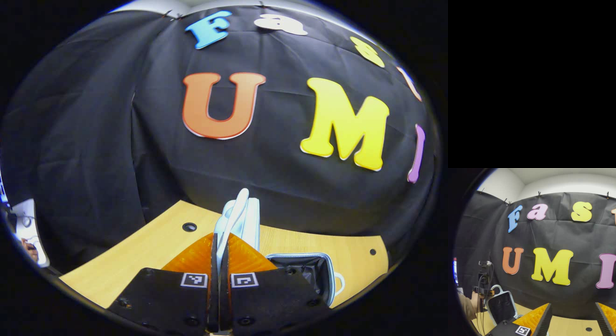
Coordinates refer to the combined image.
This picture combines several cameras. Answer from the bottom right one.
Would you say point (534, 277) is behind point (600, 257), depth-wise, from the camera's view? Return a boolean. true
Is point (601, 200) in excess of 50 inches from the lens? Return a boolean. false
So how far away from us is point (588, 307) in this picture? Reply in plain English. Point (588, 307) sits about 26.0 inches away.
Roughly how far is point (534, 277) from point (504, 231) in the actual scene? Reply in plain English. Just about 31.2 inches.
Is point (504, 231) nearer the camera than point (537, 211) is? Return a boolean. false
